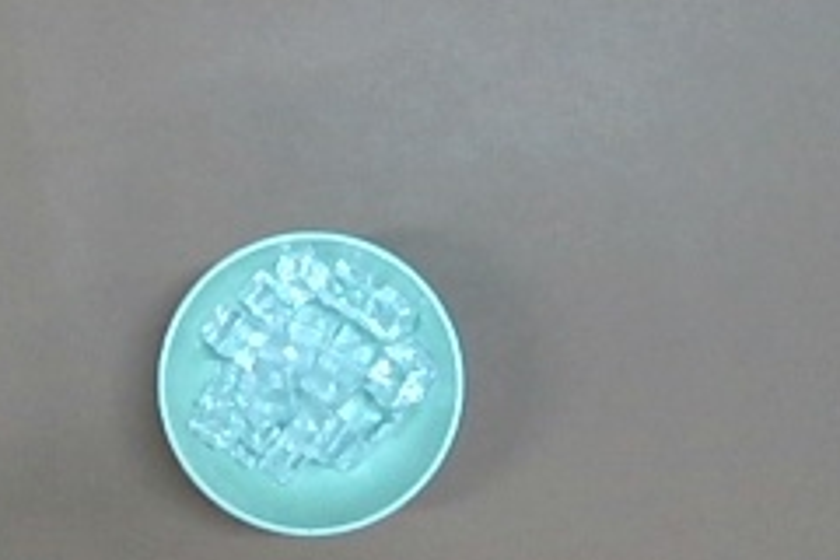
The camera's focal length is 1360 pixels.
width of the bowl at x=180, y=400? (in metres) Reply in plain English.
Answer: The breadth of the bowl at x=180, y=400 is about 0.137 m.
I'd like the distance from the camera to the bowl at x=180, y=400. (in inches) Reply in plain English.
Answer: From the viewpoint of this photo, the bowl at x=180, y=400 is 24.0 in away.
